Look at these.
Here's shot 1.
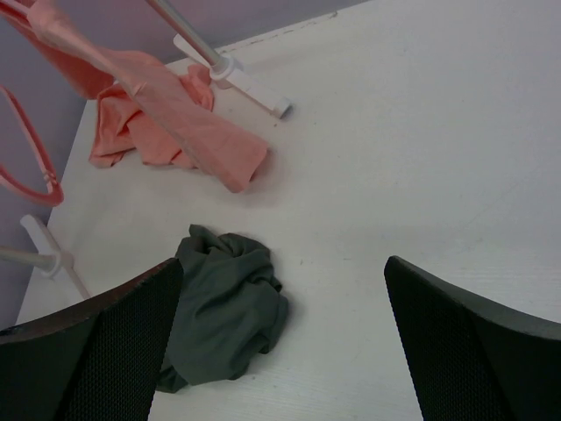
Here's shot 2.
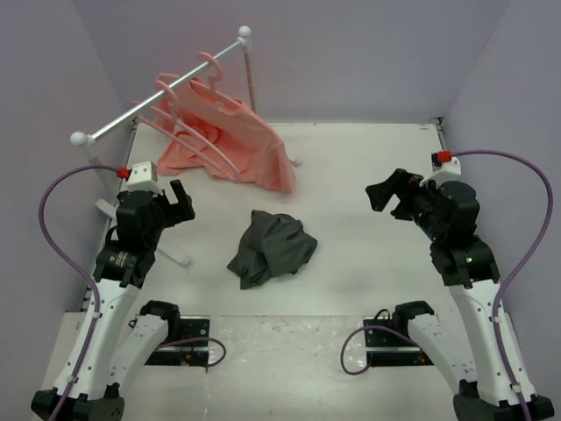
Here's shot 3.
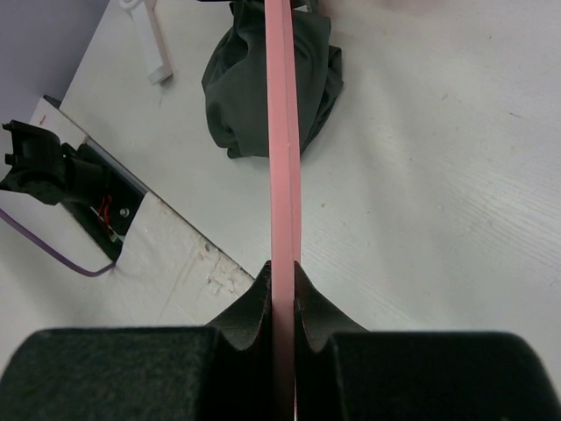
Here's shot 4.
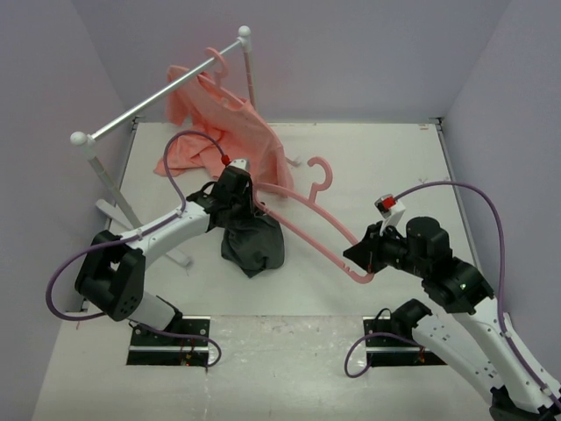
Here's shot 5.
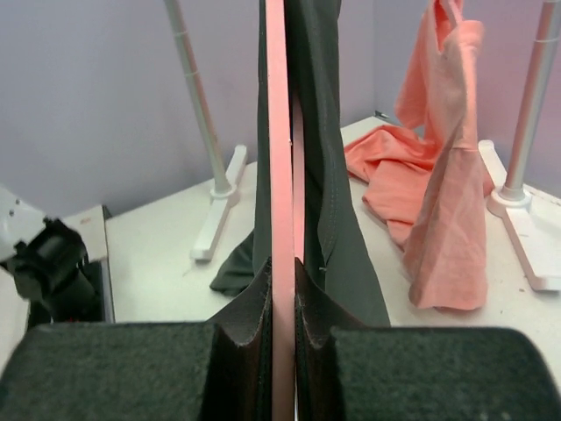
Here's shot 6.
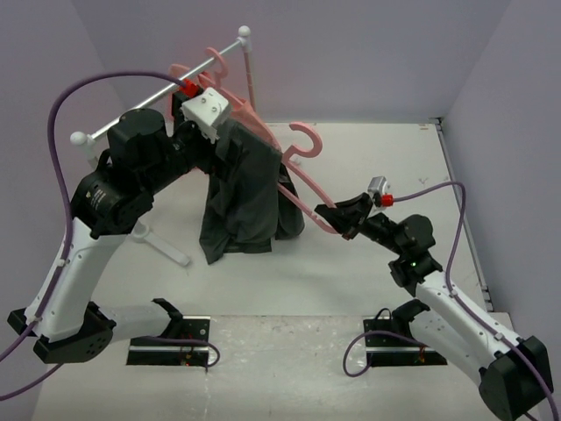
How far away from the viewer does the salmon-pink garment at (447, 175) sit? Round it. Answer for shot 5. It's about 33 centimetres away.
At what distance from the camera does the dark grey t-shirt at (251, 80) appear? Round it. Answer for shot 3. Maybe 34 centimetres.
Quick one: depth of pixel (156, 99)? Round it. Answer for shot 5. Its depth is about 70 centimetres.
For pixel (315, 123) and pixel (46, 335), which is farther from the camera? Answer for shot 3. I'd go with pixel (315, 123).
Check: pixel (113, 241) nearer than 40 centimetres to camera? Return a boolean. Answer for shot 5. false
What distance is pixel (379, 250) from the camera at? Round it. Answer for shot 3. 34 centimetres from the camera.
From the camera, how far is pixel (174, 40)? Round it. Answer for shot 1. I'd estimate 72 centimetres.
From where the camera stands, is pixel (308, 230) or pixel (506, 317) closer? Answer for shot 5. That would be pixel (308, 230).
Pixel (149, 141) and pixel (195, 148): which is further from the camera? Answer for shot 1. The more distant is pixel (149, 141).
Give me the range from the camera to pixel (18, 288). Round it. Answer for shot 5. It's roughly 43 centimetres from the lens.
